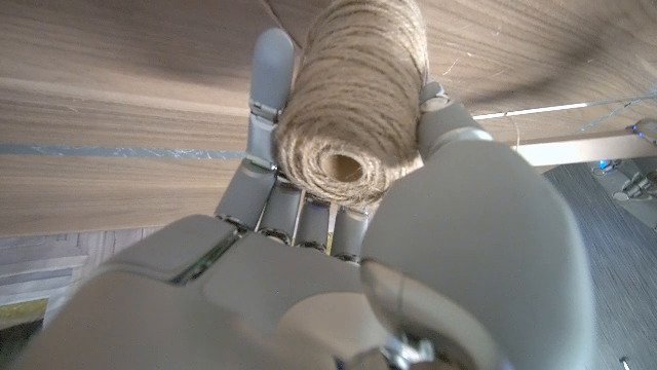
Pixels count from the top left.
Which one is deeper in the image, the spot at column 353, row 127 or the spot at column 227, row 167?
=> spot at column 227, row 167
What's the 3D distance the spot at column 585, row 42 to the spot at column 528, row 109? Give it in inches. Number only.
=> 4
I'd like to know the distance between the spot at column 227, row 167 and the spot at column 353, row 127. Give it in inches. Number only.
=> 12
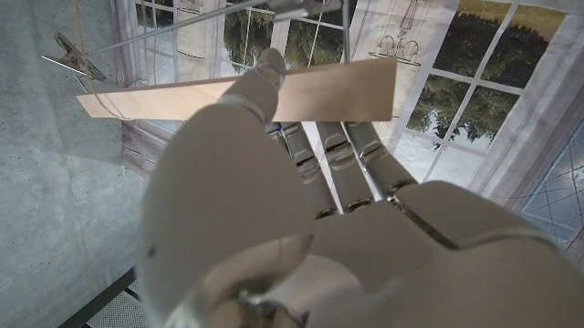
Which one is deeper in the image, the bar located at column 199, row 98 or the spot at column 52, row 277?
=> spot at column 52, row 277
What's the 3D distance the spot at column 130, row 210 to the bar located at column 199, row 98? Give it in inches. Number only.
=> 50
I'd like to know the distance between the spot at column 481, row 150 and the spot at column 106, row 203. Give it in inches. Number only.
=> 56
